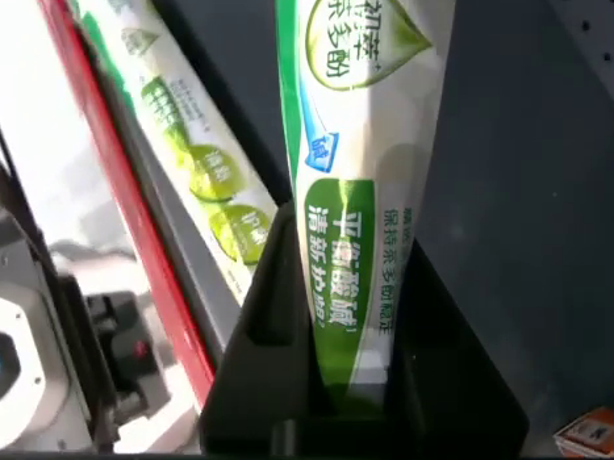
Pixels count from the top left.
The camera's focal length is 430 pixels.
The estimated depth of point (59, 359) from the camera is 401 mm.
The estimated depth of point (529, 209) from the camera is 253 mm.
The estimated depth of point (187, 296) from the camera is 241 mm.
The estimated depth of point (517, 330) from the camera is 240 mm.
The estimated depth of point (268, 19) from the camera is 296 mm.
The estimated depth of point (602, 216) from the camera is 252 mm.
